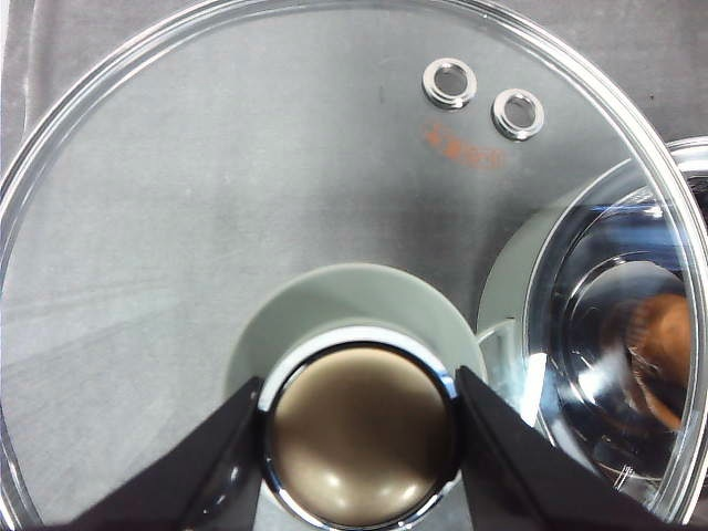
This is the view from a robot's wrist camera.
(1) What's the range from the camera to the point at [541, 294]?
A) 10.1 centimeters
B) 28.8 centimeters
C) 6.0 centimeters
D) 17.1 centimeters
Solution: B)
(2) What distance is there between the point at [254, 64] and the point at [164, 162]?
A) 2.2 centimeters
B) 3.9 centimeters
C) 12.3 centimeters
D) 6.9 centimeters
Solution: C)
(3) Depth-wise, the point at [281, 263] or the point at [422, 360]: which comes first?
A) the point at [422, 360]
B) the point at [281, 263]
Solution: A)
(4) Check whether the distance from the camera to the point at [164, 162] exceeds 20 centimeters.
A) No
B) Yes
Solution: B)
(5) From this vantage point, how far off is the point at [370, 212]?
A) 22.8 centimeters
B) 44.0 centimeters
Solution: B)
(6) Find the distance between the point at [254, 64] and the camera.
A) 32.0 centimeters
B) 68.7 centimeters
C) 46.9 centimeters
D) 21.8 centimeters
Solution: C)
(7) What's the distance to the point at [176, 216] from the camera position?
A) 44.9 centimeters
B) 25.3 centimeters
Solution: A)
